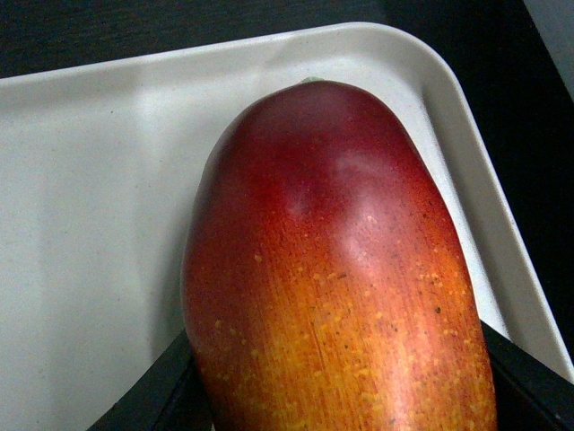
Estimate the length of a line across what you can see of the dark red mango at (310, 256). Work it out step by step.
Physical size ≈ 5.4 cm
Opposite edges: (187, 256), (463, 256)
Size in pixels = 463 − 187 = 276 px
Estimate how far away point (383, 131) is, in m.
0.074
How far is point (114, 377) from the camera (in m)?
0.104
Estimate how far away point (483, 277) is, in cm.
10.9
